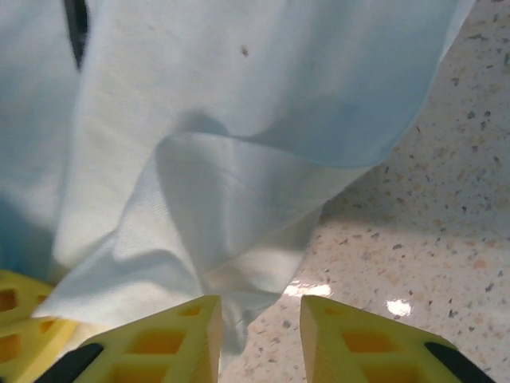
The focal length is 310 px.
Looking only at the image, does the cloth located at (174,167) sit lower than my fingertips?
no

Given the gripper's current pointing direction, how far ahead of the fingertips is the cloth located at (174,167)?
4 cm

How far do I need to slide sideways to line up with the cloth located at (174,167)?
3 cm left

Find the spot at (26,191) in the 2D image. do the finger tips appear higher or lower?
lower

